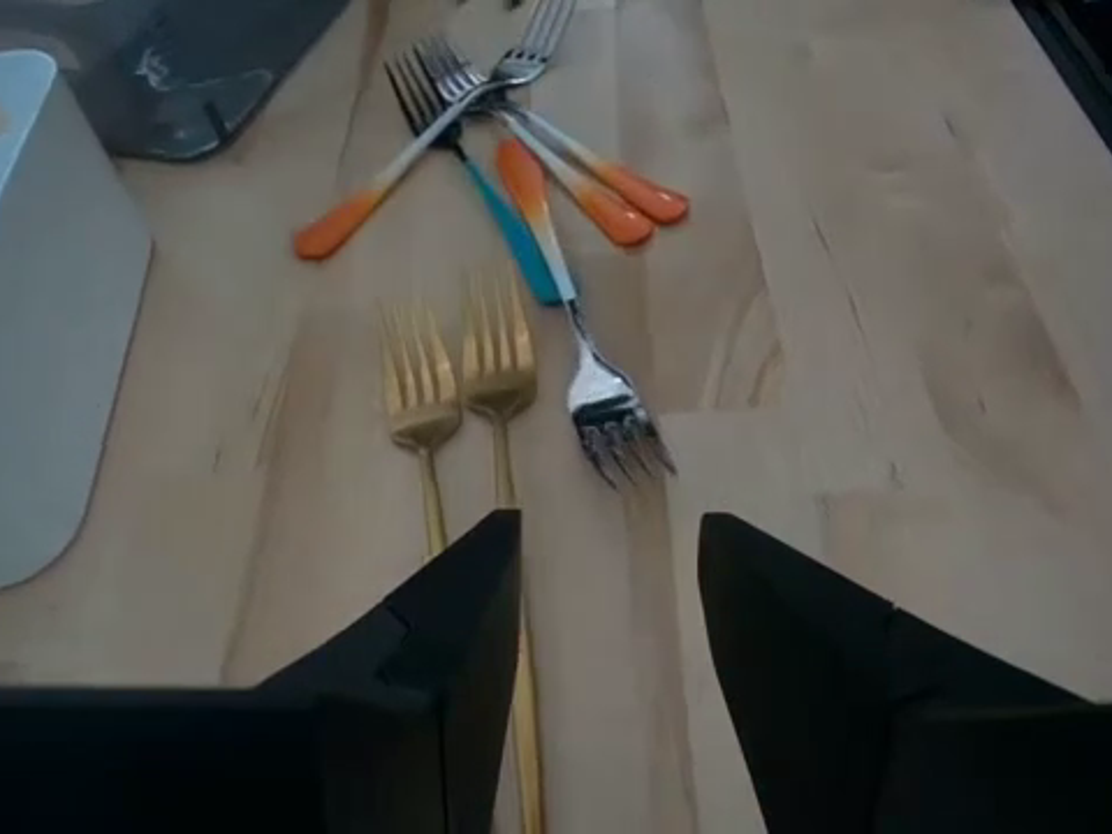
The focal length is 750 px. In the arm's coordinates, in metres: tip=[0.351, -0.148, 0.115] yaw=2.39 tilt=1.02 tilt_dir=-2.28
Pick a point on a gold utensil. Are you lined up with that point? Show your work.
Gold utensil: at (422, 406)
Going straight down, the gripper lands at: (628, 761)
Offset right in the picture ≈ -0.066 m
Offset up in the picture ≈ 0.120 m
Picture right, in the arm's axes = (cos(yaw), sin(yaw)) = (cos(2.39), sin(2.39)) = (-0.731, 0.683)
Picture up, in the arm's axes = (-sin(yaw), cos(yaw)) = (-0.683, -0.731)
Move = offset right × picture right + offset up × picture up = -0.066 × (-0.731, 0.683) + 0.120 × (-0.683, -0.731) = (-0.034, -0.133) m
Target = tip + move = (0.351, -0.148) + (-0.034, -0.133) = (0.317, -0.281) m
Distance to move = √((-0.034)² + (-0.133)²) = 0.137 m
Lined up (within 0.02 m)? 0.137 ≥ 0.02, so no
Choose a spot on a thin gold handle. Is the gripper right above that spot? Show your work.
Thin gold handle: at (427, 455)
Going straight down, the gripper lands at: (628, 761)
Offset right in the picture ≈ -0.063 m
Offset up in the picture ≈ 0.100 m
Picture right, in the arm's axes = (cos(yaw), sin(yaw)) = (cos(2.39), sin(2.39)) = (-0.731, 0.683)
Picture up, in the arm's axes = (-sin(yaw), cos(yaw)) = (-0.683, -0.731)
Move = offset right × picture right + offset up × picture up = -0.063 × (-0.731, 0.683) + 0.100 × (-0.683, -0.731) = (-0.022, -0.116) m
Target = tip + move = (0.351, -0.148) + (-0.022, -0.116) = (0.329, -0.264) m
Distance to move = √((-0.022)² + (-0.116)²) = 0.118 m
Lined up (within 0.02 m)? 0.118 ≥ 0.02, so no
